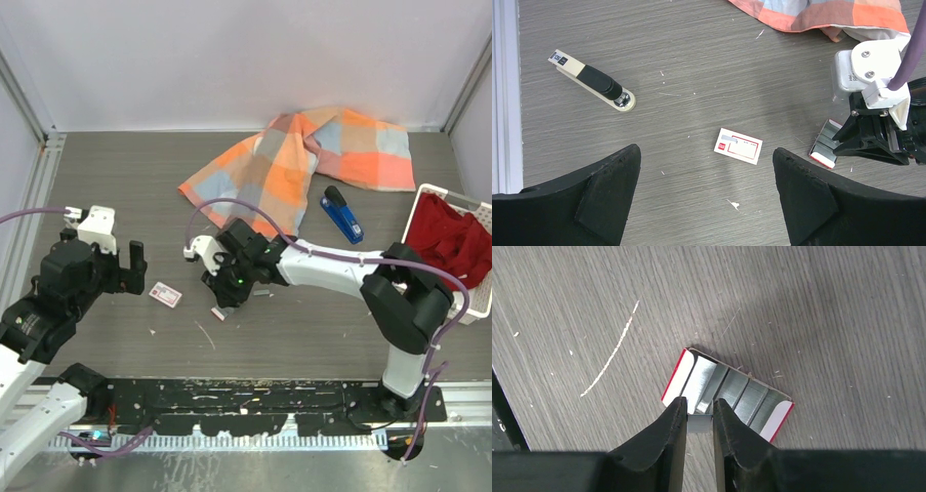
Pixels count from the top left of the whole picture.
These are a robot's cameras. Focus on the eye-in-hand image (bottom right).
Query: The spot at pixel 750,318 is how far from the camera? (Unit: centimeters) Roughly is fine. Number only.
Result: 17
Query: How do the spot at pixel 907,486 and the spot at pixel 817,391 compare, which is closer to the camera?
Result: spot at pixel 907,486
Query: Where along the depth axis is the spot at pixel 884,321, counting from the camera? (Unit: centimeters) Roughly is fine. Number only.
Result: 16
Query: How far does the camera sit from the spot at pixel 733,271? (Unit: centimeters) Roughly is fine. Number only.
Result: 16
Query: What depth does the camera see the spot at pixel 800,421 at? (Unit: centimeters) Roughly is fine. Number only.
Result: 18
Query: I'm wondering how far the spot at pixel 575,359 is from the spot at pixel 800,421. (Unit: centimeters) Roughly is fine. Number only.
Result: 15
Query: Tell me the distance between the camera and the spot at pixel 575,359. (Unit: centimeters) Roughly is fine. Number only.
Result: 20
